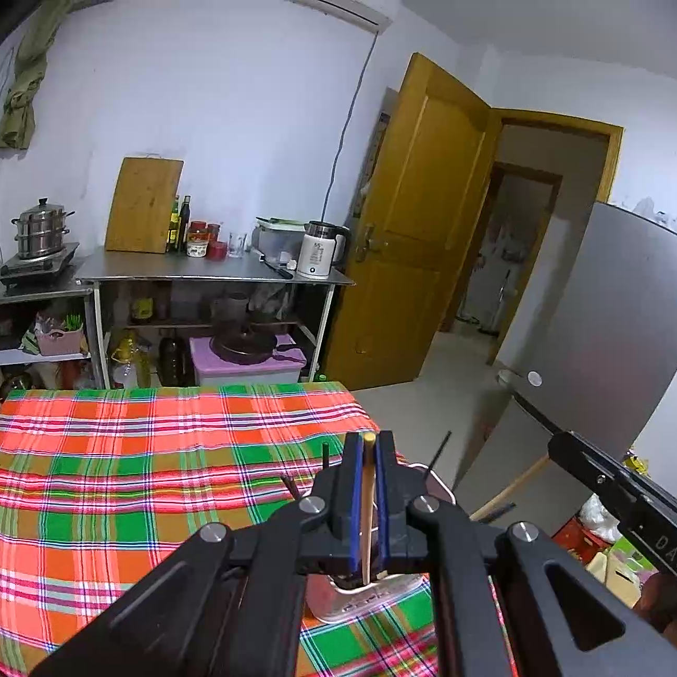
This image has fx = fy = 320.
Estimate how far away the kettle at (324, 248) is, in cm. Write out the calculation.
Real span ≈ 24.1 cm
Endpoints: (317, 279), (330, 223)
Span in the image = √((330 − 317)² + (279 − 223)²) = 57 px
Depth = focal length × real span / span in the image = 320 × 24.1 / 57 = 135.3 cm
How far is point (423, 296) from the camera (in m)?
1.89
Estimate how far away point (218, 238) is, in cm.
136.8
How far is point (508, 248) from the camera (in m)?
3.52
